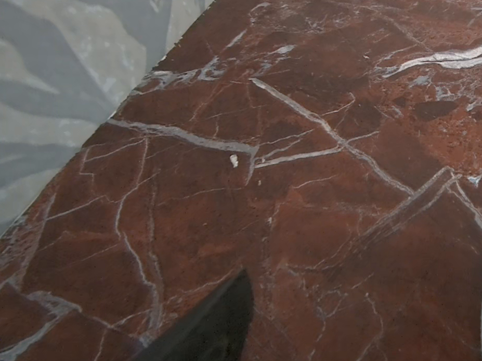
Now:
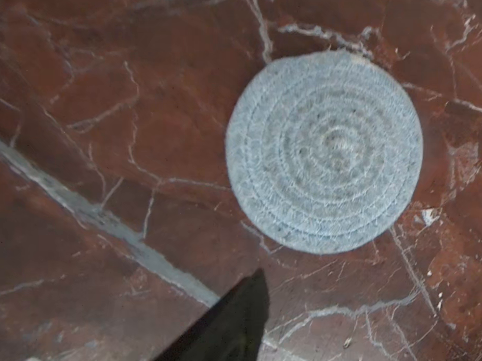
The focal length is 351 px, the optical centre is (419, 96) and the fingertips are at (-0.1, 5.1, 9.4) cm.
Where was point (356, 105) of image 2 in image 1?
out of view
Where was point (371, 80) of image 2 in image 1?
out of view
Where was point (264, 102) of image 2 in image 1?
out of view
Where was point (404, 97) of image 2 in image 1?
out of view
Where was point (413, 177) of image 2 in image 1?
out of view
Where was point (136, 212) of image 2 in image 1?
out of view
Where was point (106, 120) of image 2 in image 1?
out of view
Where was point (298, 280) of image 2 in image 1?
out of view
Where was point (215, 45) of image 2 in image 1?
[440, 250]
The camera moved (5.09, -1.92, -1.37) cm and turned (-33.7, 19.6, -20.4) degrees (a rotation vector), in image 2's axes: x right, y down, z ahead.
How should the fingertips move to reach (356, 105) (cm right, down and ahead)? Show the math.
In image 1: out of view, so can't triangulate
Estimated depth: about 20.4 cm
Right of the camera = (x - centre x) * depth / focal length = (356 - 419) * 20.4 / 351 = -3.7 cm
Down from the camera = (y - centre y) * depth / focal length = (105 - 96) * 20.4 / 351 = 0.5 cm
From the fingertips = (right, down, depth) - fingertips = (-3.7, 0.5, 20.4) - (-0.1, 5.1, 9.4) = (-3.6, -4.6, 11.0) cm
Would the fingertips close on that exact spot? no
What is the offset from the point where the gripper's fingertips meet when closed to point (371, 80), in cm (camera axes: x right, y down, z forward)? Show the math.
In image 1: out of view, so can't triangulate
Estimated depth: about 20.9 cm
Right of the camera = (x - centre x) * depth / focal length = (371 - 419) * 20.9 / 351 = -2.9 cm
Down from the camera = (y - centre y) * depth / focal length = (80 - 96) * 20.9 / 351 = -1.0 cm
From the fingertips = (right, down, depth) - fingertips = (-2.9, -1.0, 20.9) - (-0.1, 5.1, 9.4) = (-2.8, -6.1, 11.5) cm
Would the fingertips close on that exact spot? no
